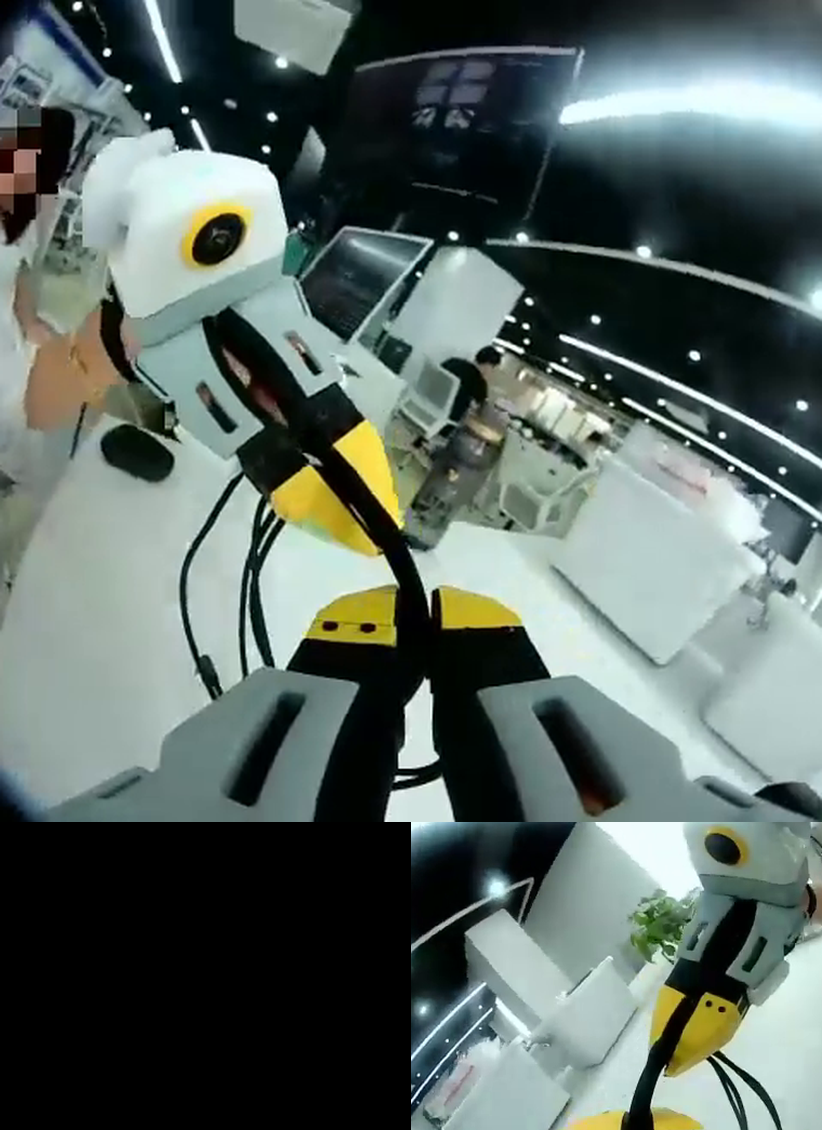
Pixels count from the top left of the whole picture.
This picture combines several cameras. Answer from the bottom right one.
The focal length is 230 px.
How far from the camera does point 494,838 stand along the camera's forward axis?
6.614 ft

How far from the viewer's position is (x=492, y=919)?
2.867 m

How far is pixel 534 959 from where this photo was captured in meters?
3.000

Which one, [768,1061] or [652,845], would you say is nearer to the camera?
[768,1061]

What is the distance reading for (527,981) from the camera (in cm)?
281.9

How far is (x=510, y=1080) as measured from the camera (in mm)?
565

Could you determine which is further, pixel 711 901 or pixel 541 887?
pixel 541 887

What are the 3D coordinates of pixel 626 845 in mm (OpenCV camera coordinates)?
(88, -1587, 2431)

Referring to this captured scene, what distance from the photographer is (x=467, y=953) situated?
2896 mm

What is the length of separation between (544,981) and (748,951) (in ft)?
9.907

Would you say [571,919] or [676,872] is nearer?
[676,872]

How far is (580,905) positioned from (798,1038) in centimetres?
339.4

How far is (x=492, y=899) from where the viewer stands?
9.229 feet

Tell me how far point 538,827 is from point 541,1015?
2464 mm

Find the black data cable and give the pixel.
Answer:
(649, 1069)

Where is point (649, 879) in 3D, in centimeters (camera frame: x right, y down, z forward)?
(37.2, -116.4, 254.9)

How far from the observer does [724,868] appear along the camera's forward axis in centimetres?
12.0

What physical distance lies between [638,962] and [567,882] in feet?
5.427
